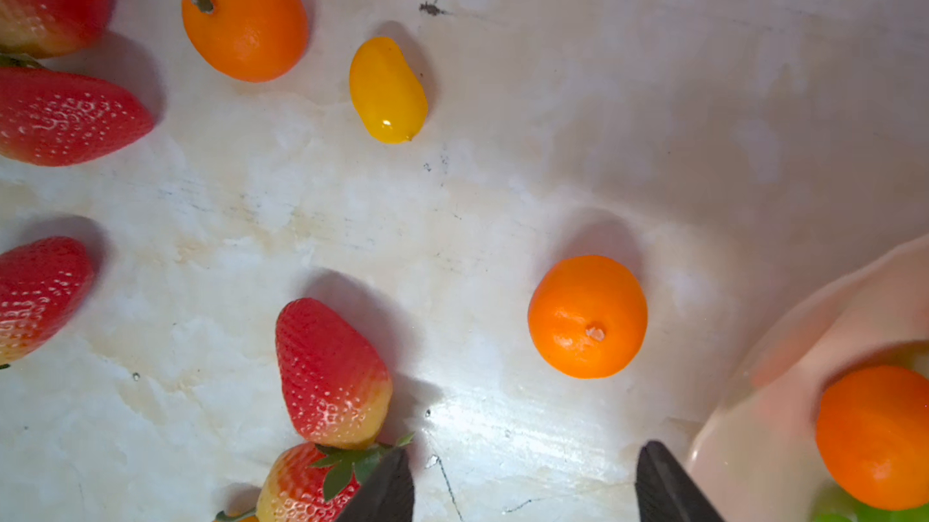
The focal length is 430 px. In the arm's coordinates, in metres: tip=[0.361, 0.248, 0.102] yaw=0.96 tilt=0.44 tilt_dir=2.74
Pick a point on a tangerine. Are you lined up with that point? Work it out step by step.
Tangerine: pixel (587, 308)
Where the gripper would land: (546, 369)
Error right in the picture ≈ 0.014 m
Error up in the picture ≈ 0.022 m
Picture right, in the arm's axes = (cos(yaw), sin(yaw)) = (cos(0.96), sin(0.96)) = (0.574, 0.819)
Picture up, in the arm's axes = (-sin(yaw), cos(yaw)) = (-0.819, 0.574)
Move = error right × picture right + error up × picture up = 0.014 × (0.574, 0.819) + 0.022 × (-0.819, 0.574) = (-0.010, 0.024) m
Target = tip + move = (0.361, 0.248) + (-0.010, 0.024) = (0.351, 0.272) m
Length of the move = √((-0.010)² + 0.024²) = 0.026 m
Lined up (within 0.02 m)? 0.026 ≥ 0.02, so no
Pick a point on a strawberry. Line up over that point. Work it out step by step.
Strawberry: pixel (21, 297)
Where the gripper would land: (546, 369)
Error right in the picture ≈ -0.216 m
Error up in the picture ≈ 0.019 m
Picture right, in the arm's axes = (cos(yaw), sin(yaw)) = (cos(0.96), sin(0.96)) = (0.574, 0.819)
Picture up, in the arm's axes = (-sin(yaw), cos(yaw)) = (-0.819, 0.574)
Move = error right × picture right + error up × picture up = -0.216 × (0.574, 0.819) + 0.019 × (-0.819, 0.574) = (-0.140, -0.166) m
Target = tip + move = (0.361, 0.248) + (-0.140, -0.166) = (0.221, 0.082) m
Length of the move = √((-0.140)² + (-0.166)²) = 0.217 m
Already lined up (within 0.02 m)? 0.217 ≥ 0.02, so no
